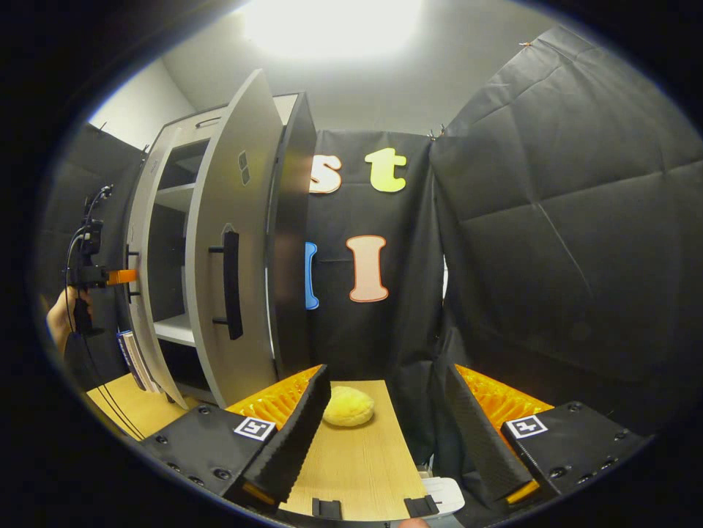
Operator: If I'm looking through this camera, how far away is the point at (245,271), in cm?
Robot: 13.9 cm
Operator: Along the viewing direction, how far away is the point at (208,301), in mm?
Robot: 92 mm
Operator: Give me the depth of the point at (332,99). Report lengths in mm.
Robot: 411 mm
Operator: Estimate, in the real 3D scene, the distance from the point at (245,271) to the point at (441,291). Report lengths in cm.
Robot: 31.1 cm
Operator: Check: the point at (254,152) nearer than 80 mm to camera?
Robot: nope
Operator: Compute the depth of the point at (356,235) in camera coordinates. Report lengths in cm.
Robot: 37.6 cm
